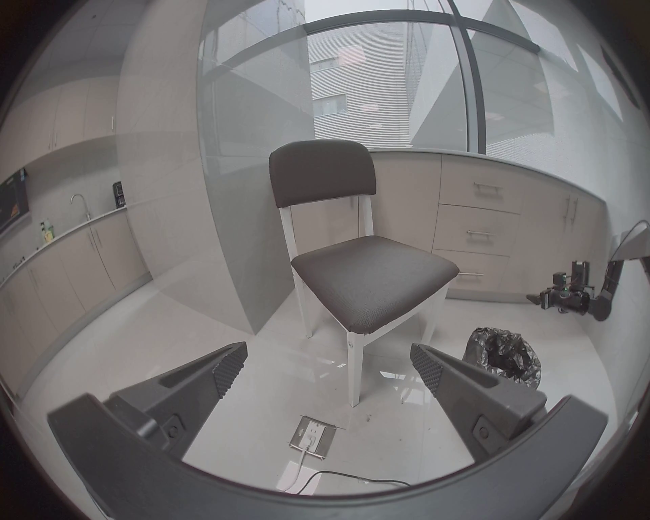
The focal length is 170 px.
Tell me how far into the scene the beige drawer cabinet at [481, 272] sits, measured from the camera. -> Somewhere near 74.1 cm.
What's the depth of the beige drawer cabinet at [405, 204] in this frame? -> Estimated at 74.6 cm.
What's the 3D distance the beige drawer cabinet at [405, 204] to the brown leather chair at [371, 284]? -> About 55.3 cm apart.
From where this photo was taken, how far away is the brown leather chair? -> Close to 37.8 cm.
